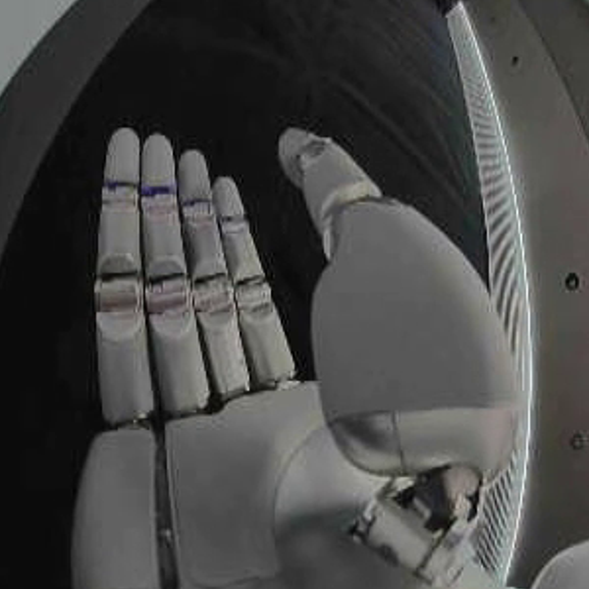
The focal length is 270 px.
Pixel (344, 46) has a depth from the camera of 851 mm.
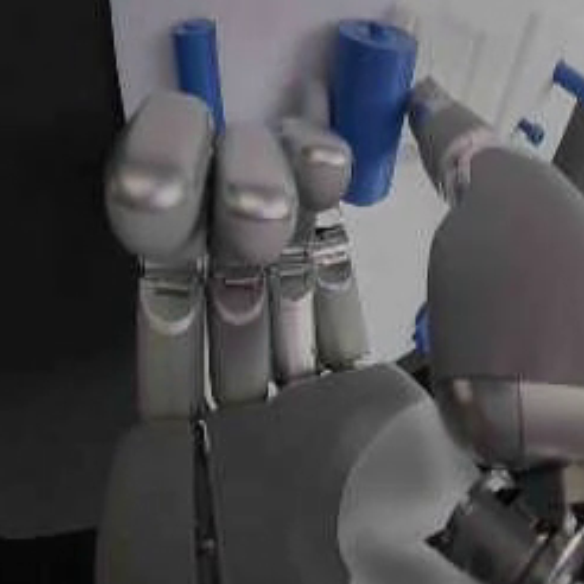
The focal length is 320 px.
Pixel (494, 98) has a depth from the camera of 163 mm.
